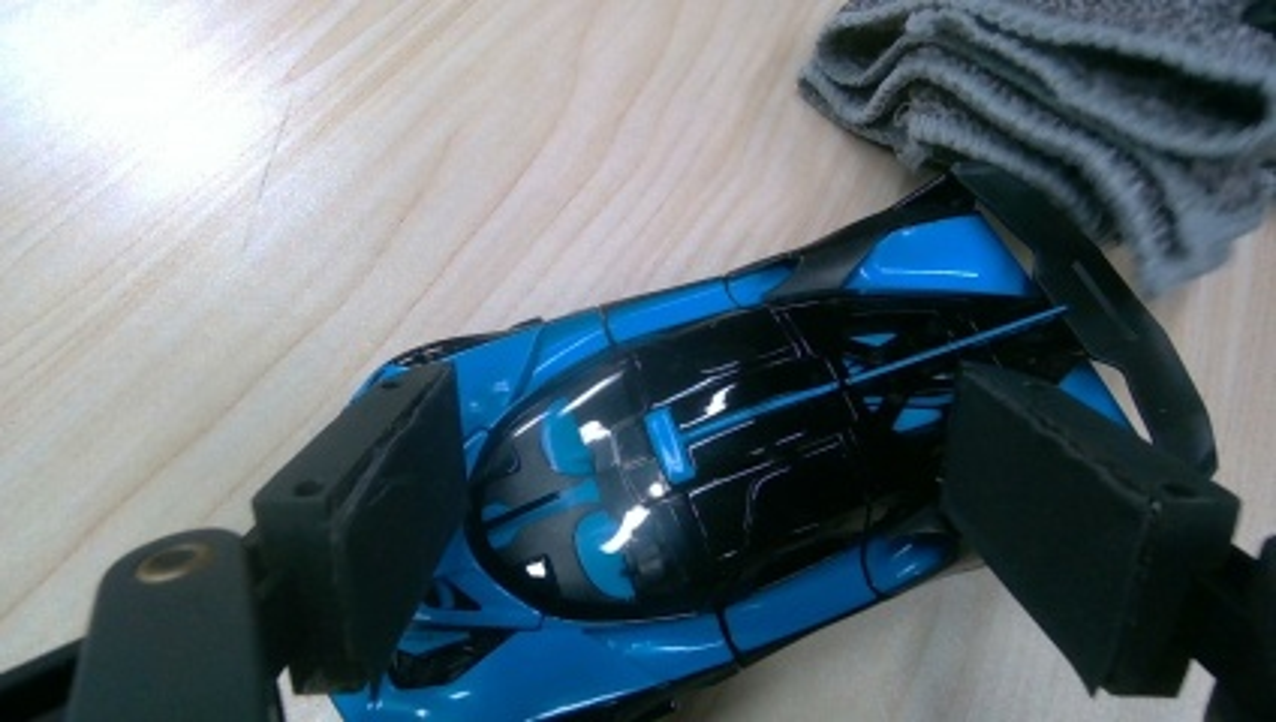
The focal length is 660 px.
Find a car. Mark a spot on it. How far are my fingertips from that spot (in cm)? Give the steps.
Where the fingertips would meet: pixel (694, 404), depth ~ 11.4 cm
Car: pixel (705, 419), depth ~ 9.8 cm
Ahead = object depth - fingertip depth = 9.8 - 11.4 = -1.6 cm
Right of the fingertips ~ 0.0 cm
Down from the fingertips ~ 0.1 cm
Distance = sqrt(ahead**2 + right**2 + down**2) = sqrt((-1.6)**2 + 0.0**2 + 0.1**2) = 1.6 cm
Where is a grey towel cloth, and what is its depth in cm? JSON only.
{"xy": [1099, 94], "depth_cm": 12.6}
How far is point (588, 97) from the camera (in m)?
0.171
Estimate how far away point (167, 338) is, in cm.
13.5
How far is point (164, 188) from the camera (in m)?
0.150
